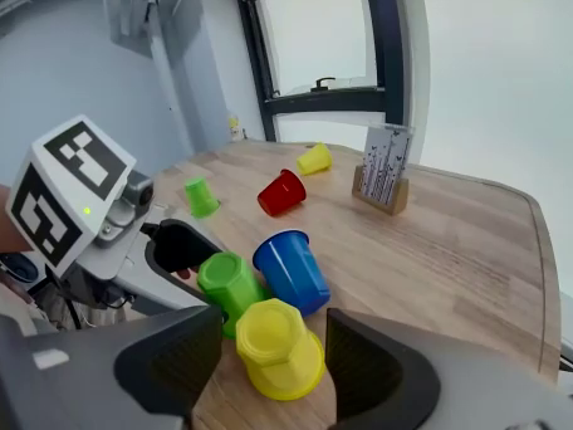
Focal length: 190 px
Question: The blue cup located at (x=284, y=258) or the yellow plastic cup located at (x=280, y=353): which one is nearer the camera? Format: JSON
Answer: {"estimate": "yellow plastic cup"}

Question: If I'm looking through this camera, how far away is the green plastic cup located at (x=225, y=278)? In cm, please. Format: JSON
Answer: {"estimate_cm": 15.9}

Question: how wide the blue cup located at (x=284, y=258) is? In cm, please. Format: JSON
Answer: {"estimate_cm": 5.4}

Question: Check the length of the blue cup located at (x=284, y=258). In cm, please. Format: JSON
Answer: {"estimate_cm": 8.8}

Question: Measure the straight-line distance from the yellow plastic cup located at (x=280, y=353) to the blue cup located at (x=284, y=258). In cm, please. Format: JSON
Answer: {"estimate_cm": 10.0}

